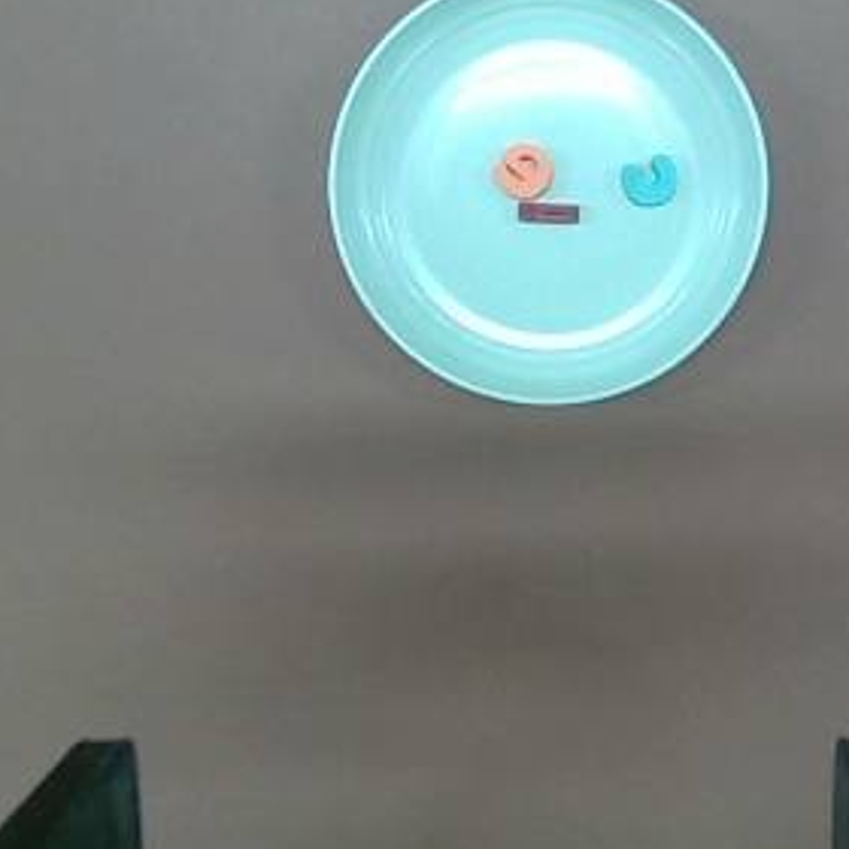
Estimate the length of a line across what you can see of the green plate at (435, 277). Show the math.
Real span ≈ 19.8 cm
Edge pixels: (328, 184), (768, 184)
Span in the image = 768 - 328 = 440 px
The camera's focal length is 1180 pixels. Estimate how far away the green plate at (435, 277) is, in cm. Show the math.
Distance from the camera = focal length * real span / span in the image = 1180 * 19.8 / 440 = 53.1 cm
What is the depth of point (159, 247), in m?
0.555
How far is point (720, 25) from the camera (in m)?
0.544
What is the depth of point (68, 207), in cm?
55.2
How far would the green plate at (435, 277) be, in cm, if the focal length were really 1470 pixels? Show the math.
Distance from the camera = focal length * real span / span in the image = 1470 * 19.8 / 440 = 66.2 cm
